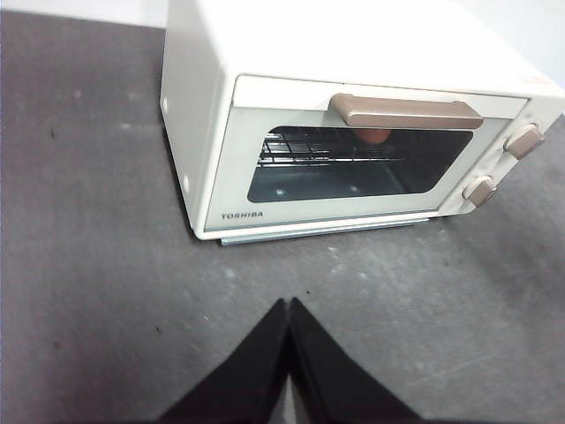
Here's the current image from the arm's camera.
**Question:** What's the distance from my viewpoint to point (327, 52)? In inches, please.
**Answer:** 11.9 inches

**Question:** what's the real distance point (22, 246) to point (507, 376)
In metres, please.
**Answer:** 0.474 metres

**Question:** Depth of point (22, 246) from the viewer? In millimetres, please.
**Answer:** 349 millimetres

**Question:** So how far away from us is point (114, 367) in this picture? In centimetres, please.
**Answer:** 30.6 centimetres

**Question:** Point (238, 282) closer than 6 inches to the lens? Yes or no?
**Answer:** No

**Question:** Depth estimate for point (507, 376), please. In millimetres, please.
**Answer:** 406 millimetres

